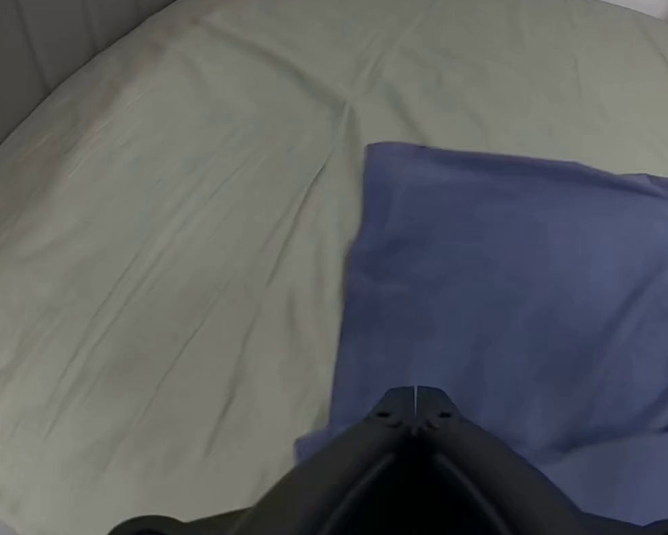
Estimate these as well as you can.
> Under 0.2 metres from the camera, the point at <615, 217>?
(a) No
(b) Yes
a
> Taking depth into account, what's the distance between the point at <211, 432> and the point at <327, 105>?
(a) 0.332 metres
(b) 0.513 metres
a
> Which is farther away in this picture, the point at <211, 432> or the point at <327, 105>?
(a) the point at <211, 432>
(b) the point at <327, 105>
b
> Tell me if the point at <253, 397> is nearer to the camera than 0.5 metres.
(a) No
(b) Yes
b
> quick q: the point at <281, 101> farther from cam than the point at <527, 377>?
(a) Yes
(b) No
a
